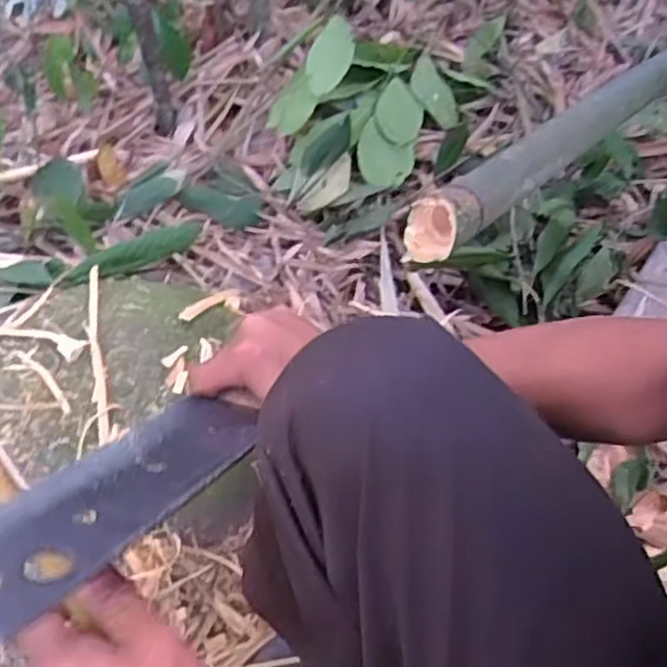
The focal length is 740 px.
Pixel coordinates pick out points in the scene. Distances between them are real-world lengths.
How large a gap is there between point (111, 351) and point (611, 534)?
51.0 cm

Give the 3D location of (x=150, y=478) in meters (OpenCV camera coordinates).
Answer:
(-0.094, 0.075, 0.383)

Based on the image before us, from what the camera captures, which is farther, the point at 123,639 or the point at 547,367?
the point at 547,367

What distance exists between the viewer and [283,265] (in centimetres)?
107.2

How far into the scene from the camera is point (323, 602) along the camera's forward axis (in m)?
0.38

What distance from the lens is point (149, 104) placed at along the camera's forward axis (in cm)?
149.8

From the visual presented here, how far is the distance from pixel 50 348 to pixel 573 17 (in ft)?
4.50

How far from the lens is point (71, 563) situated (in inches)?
12.39

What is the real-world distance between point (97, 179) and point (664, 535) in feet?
3.13

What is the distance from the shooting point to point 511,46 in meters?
1.51

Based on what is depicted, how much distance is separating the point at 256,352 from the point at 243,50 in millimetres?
1168

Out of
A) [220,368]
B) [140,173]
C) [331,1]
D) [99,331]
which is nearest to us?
[220,368]

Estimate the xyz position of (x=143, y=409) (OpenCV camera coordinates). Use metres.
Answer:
(-0.180, 0.072, 0.707)

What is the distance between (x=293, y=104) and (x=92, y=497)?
3.363 feet

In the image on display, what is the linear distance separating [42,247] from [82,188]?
14.0cm

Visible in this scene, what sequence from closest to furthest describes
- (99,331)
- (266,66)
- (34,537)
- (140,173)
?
1. (34,537)
2. (99,331)
3. (140,173)
4. (266,66)

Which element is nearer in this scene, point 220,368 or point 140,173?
point 220,368

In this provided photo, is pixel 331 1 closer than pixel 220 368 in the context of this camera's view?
No

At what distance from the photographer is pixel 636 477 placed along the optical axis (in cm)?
69.6

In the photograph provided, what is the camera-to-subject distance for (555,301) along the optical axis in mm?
943

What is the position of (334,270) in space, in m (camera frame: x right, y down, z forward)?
(0.002, -0.089, 1.032)

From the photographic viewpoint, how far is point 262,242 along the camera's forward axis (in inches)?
43.95

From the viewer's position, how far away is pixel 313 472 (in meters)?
0.35
